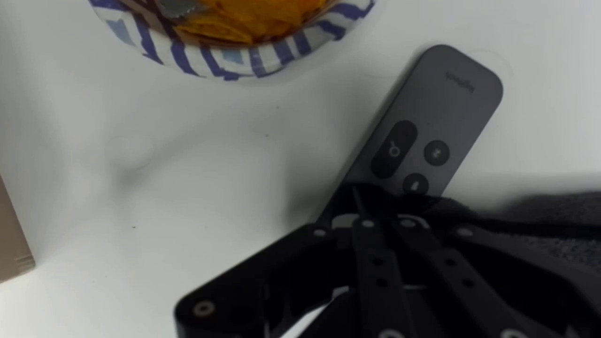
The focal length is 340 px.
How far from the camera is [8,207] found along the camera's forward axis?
0.598 feet

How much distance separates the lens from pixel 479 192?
0.179 meters

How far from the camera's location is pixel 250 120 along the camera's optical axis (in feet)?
0.592

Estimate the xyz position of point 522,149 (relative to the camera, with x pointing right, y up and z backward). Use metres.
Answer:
(0.114, 0.011, -0.178)

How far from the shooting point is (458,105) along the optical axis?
173 mm

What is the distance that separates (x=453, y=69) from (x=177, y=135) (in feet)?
0.477

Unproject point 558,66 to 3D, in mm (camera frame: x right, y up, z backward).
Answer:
(131, 53, -176)

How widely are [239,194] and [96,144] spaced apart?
80 millimetres

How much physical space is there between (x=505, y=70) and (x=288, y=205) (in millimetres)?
131

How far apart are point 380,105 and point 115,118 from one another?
13.9 cm

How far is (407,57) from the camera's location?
17.7cm

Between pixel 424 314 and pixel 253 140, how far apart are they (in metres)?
0.122

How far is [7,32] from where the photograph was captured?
0.595 ft

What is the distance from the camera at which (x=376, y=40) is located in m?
0.177

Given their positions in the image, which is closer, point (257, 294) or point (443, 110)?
point (257, 294)

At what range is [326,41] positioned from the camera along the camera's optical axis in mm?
142

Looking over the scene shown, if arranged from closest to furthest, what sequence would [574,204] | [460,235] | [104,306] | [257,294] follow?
1. [257,294]
2. [460,235]
3. [574,204]
4. [104,306]

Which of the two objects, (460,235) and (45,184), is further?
(45,184)

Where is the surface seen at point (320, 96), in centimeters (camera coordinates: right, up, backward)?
(0.9, 3.9, -17.9)

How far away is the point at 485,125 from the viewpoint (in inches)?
6.88

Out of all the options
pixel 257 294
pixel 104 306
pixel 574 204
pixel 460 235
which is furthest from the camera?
pixel 104 306

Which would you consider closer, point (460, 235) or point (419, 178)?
point (460, 235)
